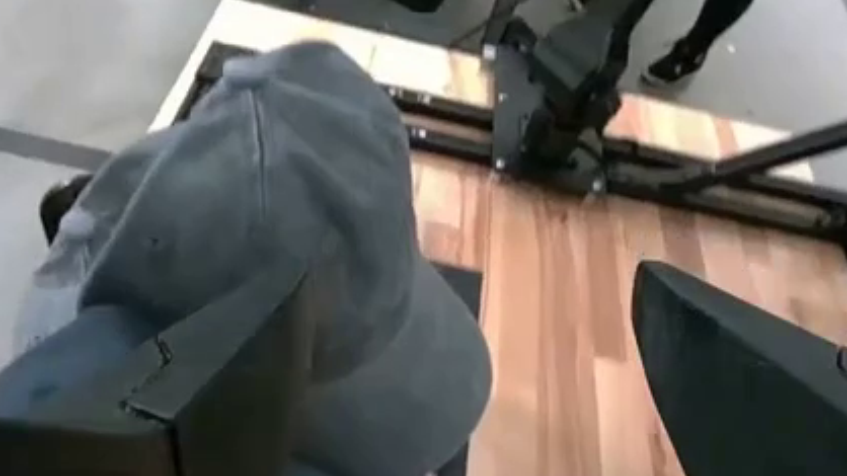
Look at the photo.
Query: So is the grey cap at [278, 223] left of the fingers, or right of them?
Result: left
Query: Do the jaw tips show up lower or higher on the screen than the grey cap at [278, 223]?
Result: lower
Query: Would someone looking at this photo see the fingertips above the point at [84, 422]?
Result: yes
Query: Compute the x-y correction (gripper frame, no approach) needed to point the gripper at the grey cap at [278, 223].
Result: left by 59 mm, down by 33 mm
